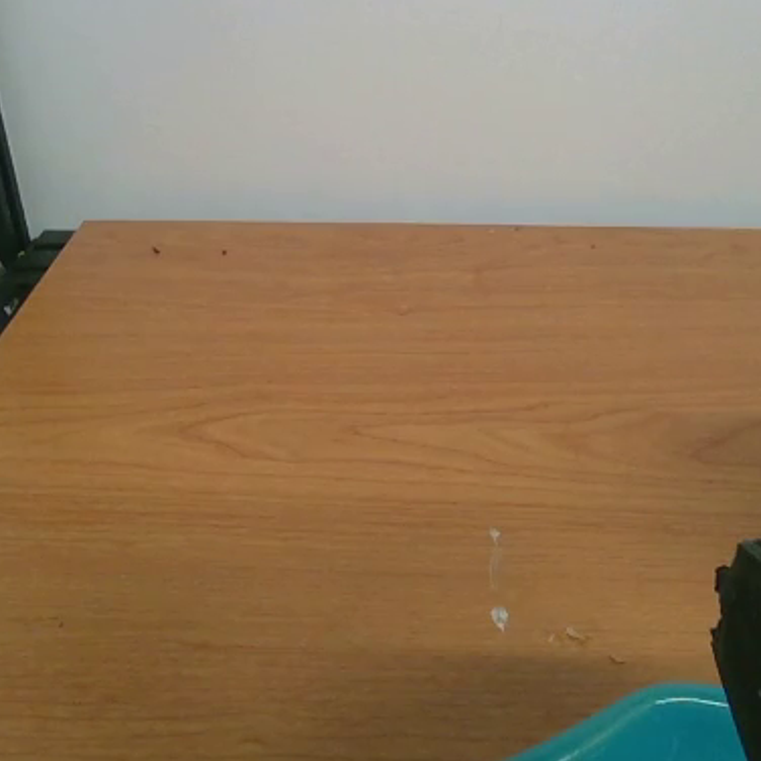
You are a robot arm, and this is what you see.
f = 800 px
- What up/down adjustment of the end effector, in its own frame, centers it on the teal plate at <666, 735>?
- 6.3 cm down.
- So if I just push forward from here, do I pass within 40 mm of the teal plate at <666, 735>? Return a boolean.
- False
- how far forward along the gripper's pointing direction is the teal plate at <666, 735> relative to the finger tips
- Roughly 2.7 cm.
